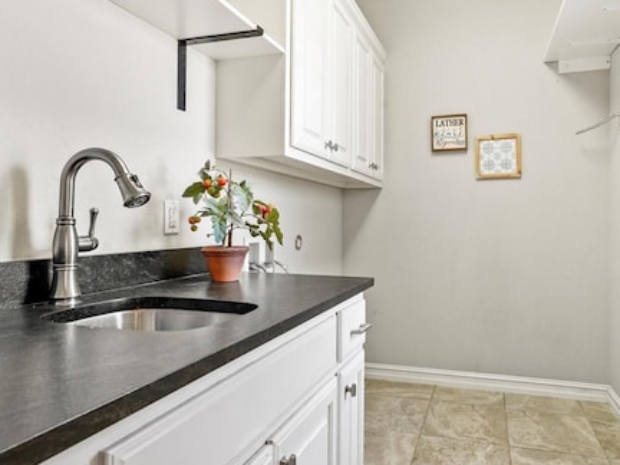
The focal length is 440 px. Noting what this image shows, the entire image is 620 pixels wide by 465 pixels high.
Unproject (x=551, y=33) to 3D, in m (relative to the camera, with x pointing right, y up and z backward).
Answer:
(1.39, 1.14, -2.38)

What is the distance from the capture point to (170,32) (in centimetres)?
151

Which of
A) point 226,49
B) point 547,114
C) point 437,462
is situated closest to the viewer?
point 226,49

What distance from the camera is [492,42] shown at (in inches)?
108

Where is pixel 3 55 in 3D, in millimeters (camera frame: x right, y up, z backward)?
(-656, 385, -1066)

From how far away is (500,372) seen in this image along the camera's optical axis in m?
2.72

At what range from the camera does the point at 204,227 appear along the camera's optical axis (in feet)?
5.68

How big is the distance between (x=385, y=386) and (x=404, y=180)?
1.39 m

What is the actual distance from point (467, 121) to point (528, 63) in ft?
1.66

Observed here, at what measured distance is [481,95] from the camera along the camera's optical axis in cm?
277

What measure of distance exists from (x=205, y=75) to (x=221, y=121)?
17cm

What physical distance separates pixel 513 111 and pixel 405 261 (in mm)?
1206

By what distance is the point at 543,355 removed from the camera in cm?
262

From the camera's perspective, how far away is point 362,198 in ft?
10.2

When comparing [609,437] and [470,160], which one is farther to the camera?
[470,160]

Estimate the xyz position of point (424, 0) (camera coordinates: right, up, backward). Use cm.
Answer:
(77, 156, -292)

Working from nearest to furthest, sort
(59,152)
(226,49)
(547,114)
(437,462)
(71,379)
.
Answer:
1. (71,379)
2. (59,152)
3. (226,49)
4. (437,462)
5. (547,114)

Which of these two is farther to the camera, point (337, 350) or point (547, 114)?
point (547, 114)

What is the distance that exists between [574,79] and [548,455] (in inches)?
84.0

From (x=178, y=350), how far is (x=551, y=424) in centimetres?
228

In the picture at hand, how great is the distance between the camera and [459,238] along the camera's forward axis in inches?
112

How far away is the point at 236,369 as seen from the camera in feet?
2.50

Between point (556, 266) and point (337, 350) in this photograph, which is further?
point (556, 266)
